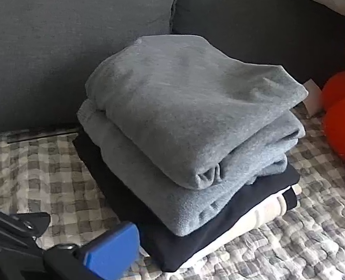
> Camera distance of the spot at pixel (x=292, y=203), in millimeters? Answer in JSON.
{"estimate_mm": 359}
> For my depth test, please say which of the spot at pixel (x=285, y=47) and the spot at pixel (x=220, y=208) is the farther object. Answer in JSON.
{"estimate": "spot at pixel (x=285, y=47)"}
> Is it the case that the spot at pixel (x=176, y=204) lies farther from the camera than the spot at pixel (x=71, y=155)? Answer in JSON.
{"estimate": false}
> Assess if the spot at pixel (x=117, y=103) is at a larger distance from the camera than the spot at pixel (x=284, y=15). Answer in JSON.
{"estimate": false}
